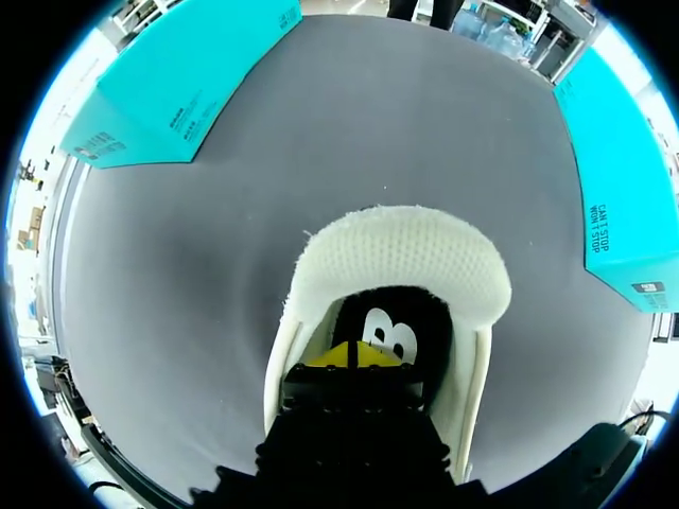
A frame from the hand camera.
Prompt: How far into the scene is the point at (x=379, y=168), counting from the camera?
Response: 15.1 centimeters

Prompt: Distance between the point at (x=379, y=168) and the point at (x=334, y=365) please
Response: 13.2 centimeters

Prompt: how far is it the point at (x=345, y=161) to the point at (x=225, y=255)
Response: 11.4 centimeters

